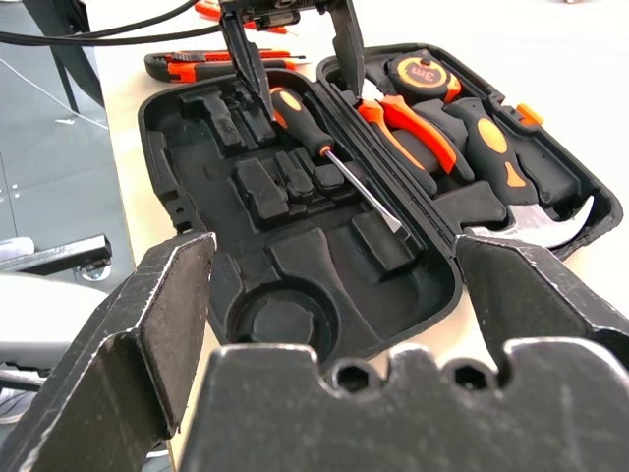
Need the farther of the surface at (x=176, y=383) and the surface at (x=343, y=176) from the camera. The surface at (x=343, y=176)
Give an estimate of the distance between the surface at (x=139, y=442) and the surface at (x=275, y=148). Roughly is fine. 0.26 m
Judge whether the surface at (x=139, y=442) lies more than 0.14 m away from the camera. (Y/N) N
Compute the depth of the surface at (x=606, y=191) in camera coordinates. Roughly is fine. 0.27 m
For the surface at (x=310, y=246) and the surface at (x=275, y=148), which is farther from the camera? The surface at (x=275, y=148)
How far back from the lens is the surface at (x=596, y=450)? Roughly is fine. 0.04 m
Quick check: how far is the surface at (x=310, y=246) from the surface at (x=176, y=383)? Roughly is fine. 0.16 m
